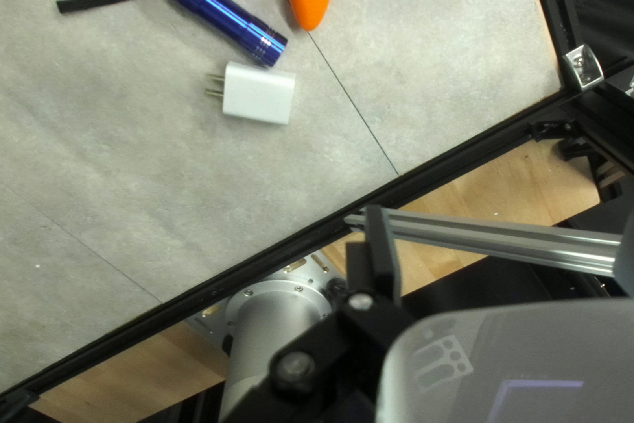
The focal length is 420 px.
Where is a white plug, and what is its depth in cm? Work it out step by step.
Location: (258, 88)
Edge pixels: (244, 117), (253, 67)
Apparent size = sqrt((253 - 244)**2 + (117 - 67)**2) = 51 px
Real size ~ 3.9 cm
Distance = focal length * real size / apparent size = 420 * 3.9 / 51 = 32.1 cm
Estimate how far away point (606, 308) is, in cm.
8.1
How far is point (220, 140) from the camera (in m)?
0.371
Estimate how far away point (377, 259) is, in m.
0.115
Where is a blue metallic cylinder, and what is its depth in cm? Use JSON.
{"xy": [261, 42], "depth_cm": 30.9}
